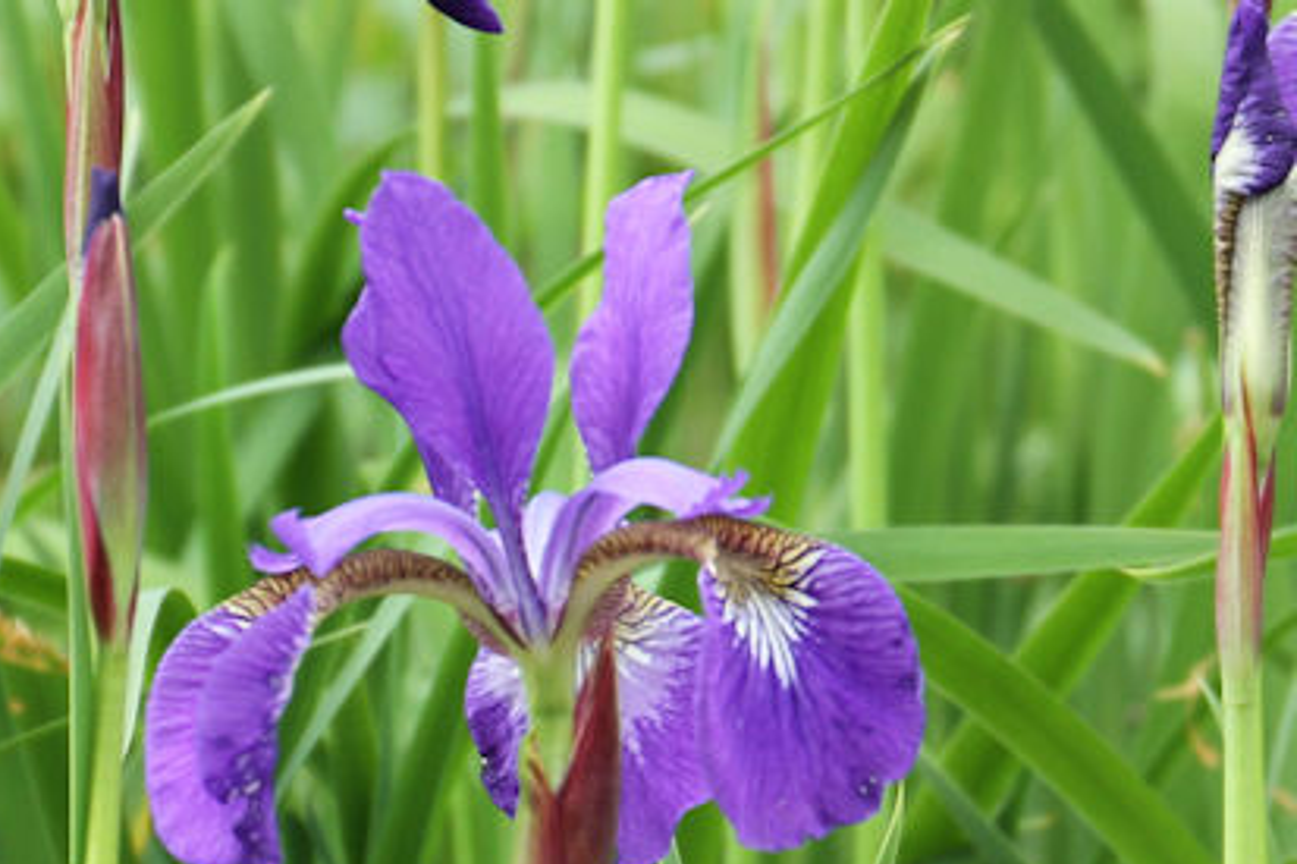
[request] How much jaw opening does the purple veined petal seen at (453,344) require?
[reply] approximately 0.8 inches
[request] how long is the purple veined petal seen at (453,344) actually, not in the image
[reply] approximately 1.6 inches
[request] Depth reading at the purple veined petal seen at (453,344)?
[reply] approximately 14.8 inches
